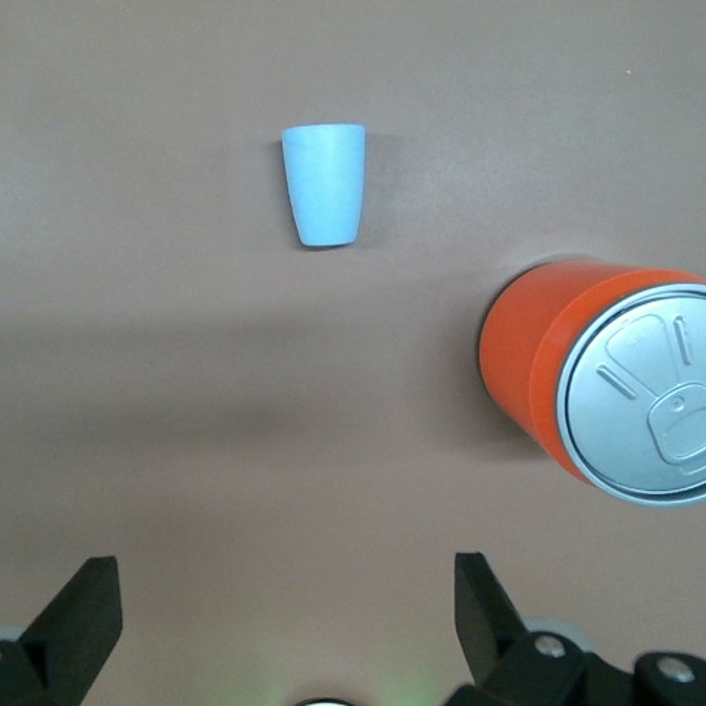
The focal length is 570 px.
Q: Would you mind estimating how wide the cup is in inches? Tell me briefly.
A: Roughly 2.9 inches.
Q: Compare the depth of the can and the cup; which is closer to the camera? Answer in a sentence.
A: That's the can.
Q: Report the longest visible dimension of the cup. Give it in inches. Answer in a sentence.
A: It's 4.3 inches long.
